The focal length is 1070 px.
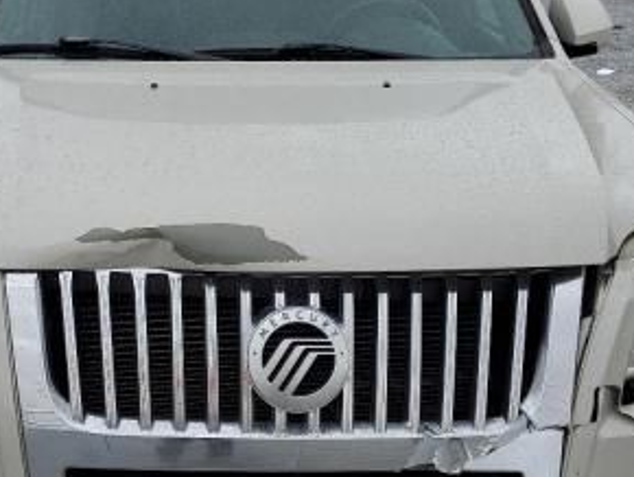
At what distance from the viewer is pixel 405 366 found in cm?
194

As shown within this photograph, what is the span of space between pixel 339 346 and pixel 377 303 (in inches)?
4.2

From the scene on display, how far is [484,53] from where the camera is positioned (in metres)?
3.11

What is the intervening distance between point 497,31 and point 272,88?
902 mm

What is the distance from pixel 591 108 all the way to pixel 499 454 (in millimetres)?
1110

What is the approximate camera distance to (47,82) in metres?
2.71

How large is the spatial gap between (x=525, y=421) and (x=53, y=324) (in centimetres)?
88

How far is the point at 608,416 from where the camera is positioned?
2018 millimetres

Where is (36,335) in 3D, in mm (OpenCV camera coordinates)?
(-507, 176, 1909)

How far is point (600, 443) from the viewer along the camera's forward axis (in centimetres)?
200

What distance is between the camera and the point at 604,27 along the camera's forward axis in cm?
357

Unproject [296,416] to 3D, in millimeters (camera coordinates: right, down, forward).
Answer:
(-39, 323, 1943)

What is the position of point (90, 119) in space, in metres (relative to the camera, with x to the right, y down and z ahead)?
(-0.51, -0.27, 2.39)

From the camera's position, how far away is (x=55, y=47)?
9.83 ft

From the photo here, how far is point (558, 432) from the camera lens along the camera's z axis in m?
1.98

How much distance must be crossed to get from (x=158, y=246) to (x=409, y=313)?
469 millimetres

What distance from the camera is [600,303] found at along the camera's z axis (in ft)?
6.62

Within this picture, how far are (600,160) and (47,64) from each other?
1482 mm
